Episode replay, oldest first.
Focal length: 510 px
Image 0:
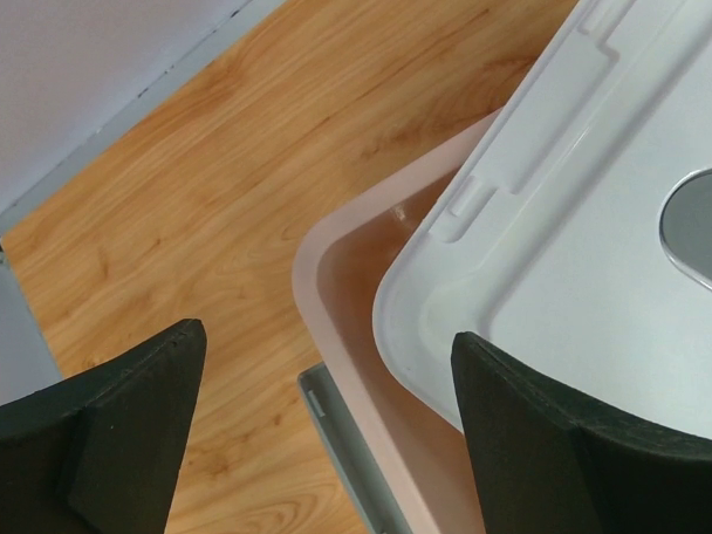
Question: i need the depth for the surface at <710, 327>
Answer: 16.4 cm

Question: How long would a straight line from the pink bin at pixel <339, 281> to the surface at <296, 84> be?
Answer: 20.2 cm

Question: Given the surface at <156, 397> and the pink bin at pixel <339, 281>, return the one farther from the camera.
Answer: The pink bin at pixel <339, 281>

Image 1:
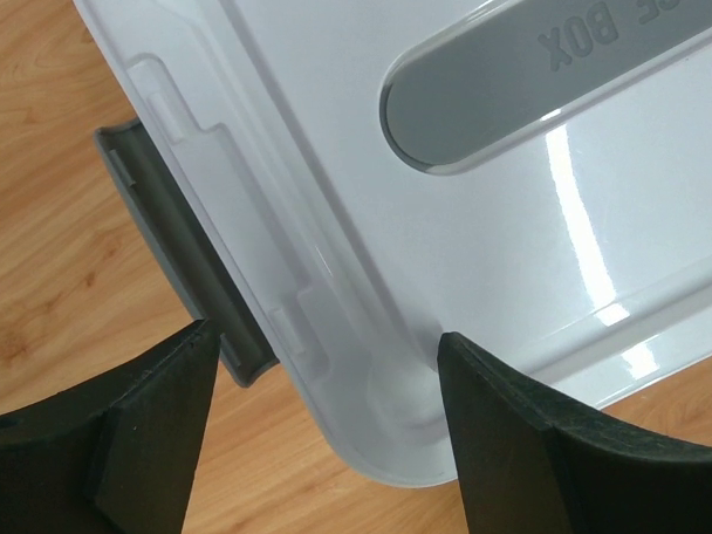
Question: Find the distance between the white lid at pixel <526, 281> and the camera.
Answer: 15.0 cm

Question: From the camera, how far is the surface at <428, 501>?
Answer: 33.1 cm

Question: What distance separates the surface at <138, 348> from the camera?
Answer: 30.9 cm

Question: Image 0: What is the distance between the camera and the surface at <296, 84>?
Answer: 37.0 cm

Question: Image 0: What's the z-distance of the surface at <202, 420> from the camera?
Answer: 40.3 cm

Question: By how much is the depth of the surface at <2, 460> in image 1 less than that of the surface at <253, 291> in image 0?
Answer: 33.5 cm

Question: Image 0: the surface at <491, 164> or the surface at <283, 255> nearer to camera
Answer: The surface at <491, 164>

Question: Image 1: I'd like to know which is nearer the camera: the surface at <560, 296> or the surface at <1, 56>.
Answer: The surface at <560, 296>

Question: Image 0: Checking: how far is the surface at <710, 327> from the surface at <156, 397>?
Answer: 16.6 cm

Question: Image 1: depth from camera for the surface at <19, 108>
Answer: 28.4 cm

